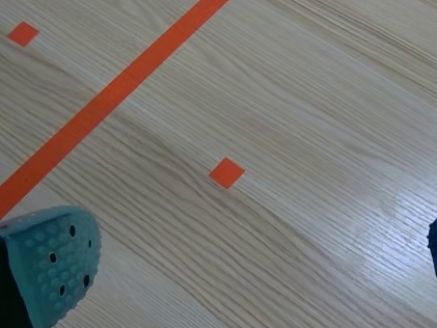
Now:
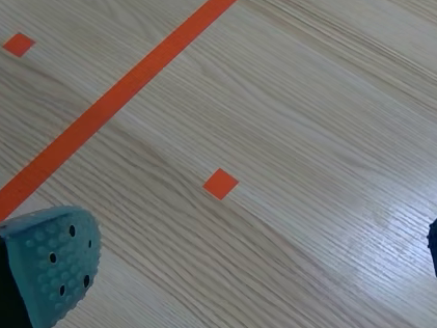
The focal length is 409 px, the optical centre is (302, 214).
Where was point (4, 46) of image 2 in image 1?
[8, 35]
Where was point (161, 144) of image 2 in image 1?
[166, 134]
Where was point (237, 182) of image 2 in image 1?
[243, 171]
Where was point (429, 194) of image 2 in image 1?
[436, 183]
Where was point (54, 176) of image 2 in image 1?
[60, 166]
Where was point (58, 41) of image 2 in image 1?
[62, 30]
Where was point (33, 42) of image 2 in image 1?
[37, 31]
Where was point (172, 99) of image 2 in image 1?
[177, 88]
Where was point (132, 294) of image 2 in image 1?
[138, 283]
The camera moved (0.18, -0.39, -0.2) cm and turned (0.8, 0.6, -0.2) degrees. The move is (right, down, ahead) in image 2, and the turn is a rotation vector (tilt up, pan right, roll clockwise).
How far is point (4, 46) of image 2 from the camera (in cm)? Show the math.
In image 1: (8, 35)
Lens distortion: too large to triangulate
Estimated depth ~ 33.8 cm
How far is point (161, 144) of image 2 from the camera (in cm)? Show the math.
In image 1: (166, 134)
Lens distortion: small
With the camera's turn undone = (166, 134) rotated by (-0.8, -0.6, 0.2) degrees = (162, 139)
Shift in y = 139 - 144 = -5 px, too small to triangulate
Estimated depth ~ 31.6 cm
